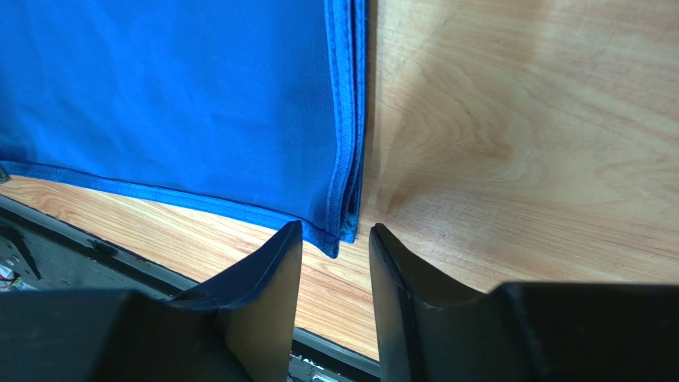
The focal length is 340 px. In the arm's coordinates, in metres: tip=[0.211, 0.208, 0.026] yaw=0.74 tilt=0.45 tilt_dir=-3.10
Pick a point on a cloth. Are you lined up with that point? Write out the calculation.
Cloth: at (182, 104)
Going straight down, the gripper lands at: (338, 220)
Offset right in the picture ≈ -0.078 m
Offset up in the picture ≈ 0.044 m
Picture right, in the arm's axes = (cos(yaw), sin(yaw)) = (cos(0.74), sin(0.74)) = (0.738, 0.674)
Picture up, in the arm's axes = (-sin(yaw), cos(yaw)) = (-0.674, 0.738)
Move = offset right · picture right + offset up · picture up = -0.078 · (0.738, 0.674) + 0.044 · (-0.674, 0.738) = (-0.087, -0.020) m
Target = tip + move = (0.211, 0.208) + (-0.087, -0.020) = (0.124, 0.188) m
Distance to move = √((-0.087)² + (-0.020)²) = 0.089 m
Lined up (within 0.02 m)? 0.089 ≥ 0.02, so no
